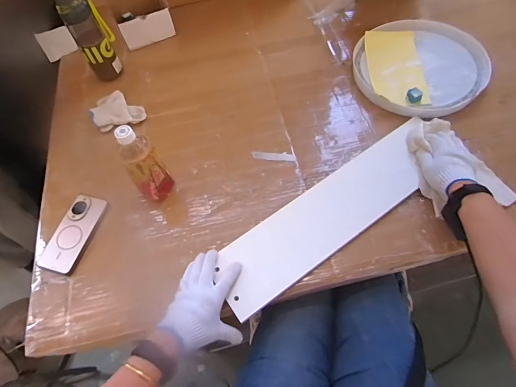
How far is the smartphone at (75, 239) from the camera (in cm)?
66.1
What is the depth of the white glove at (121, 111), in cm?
81.0
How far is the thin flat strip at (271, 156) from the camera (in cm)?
72.5
